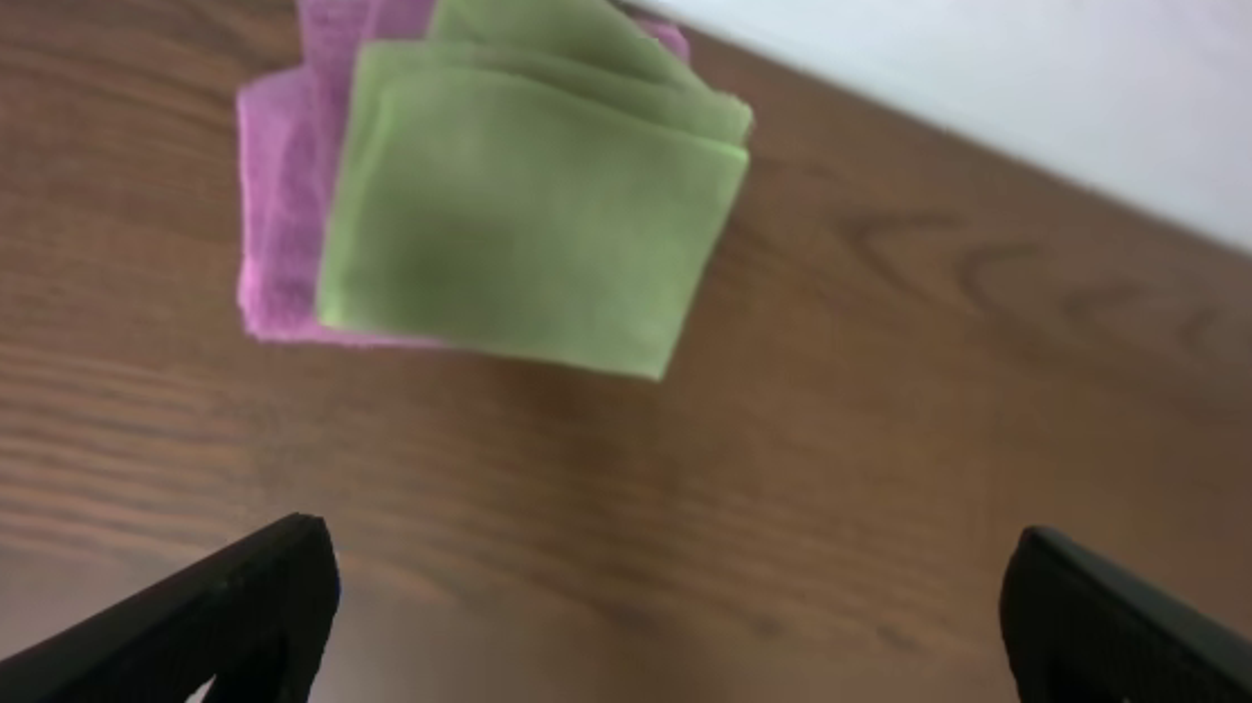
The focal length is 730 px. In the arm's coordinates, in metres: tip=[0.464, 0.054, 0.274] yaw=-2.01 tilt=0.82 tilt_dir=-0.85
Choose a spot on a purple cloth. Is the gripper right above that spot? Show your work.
Purple cloth: pixel (291, 99)
Spot straight below the gripper: (427, 518)
Error right in the image ≈ -0.077 m
Error up in the image ≈ 0.174 m
Image right, in the arm's axes = (cos(yaw), sin(yaw)) = (cos(-2.01), sin(-2.01)) = (-0.425, -0.905)
Image up, in the arm's axes = (-sin(yaw), cos(yaw)) = (0.905, -0.425)
Move = error right × image right + error up × image up = -0.077 × (-0.425, -0.905) + 0.174 × (0.905, -0.425) = (0.190, -0.004) m
New position = tip + move = (0.464, 0.054) + (0.190, -0.004) = (0.654, 0.050) m
Distance to move = √(0.190² + (-0.004)²) = 0.190 m
Lined up (within 0.02 m)? 0.190 ≥ 0.02, so no
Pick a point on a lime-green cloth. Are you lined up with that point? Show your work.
Lime-green cloth: pixel (547, 156)
Spot straight below the gripper: (427, 518)
Error right in the image ≈ 0.021 m
Error up in the image ≈ 0.136 m
Image right, in the arm's axes = (cos(yaw), sin(yaw)) = (cos(-2.01), sin(-2.01)) = (-0.425, -0.905)
Image up, in the arm's axes = (-sin(yaw), cos(yaw)) = (0.905, -0.425)
Move = error right × image right + error up × image up = 0.021 × (-0.425, -0.905) + 0.136 × (0.905, -0.425) = (0.114, -0.077) m
New position = tip + move = (0.464, 0.054) + (0.114, -0.077) = (0.578, -0.023) m
Distance to move = √(0.114² + (-0.077)²) = 0.138 m
Lined up (within 0.02 m)? 0.138 ≥ 0.02, so no
